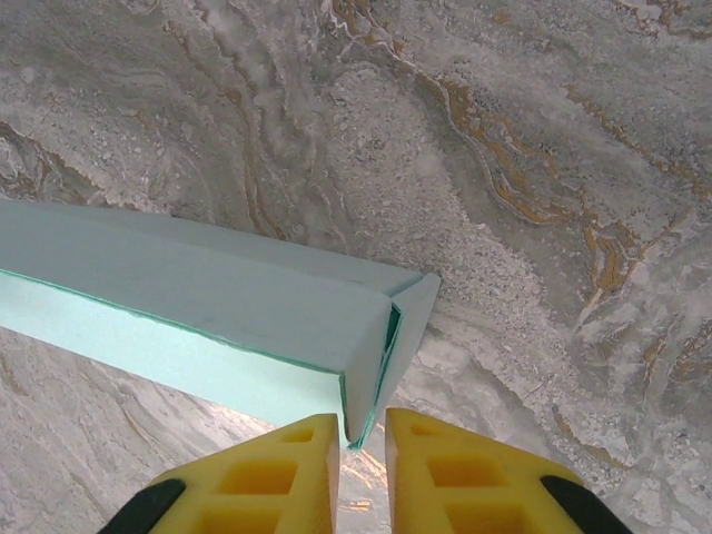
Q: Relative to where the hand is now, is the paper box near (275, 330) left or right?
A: Left.
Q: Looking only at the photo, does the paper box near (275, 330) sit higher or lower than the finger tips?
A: Higher.
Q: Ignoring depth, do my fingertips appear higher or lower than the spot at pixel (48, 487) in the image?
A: Higher.
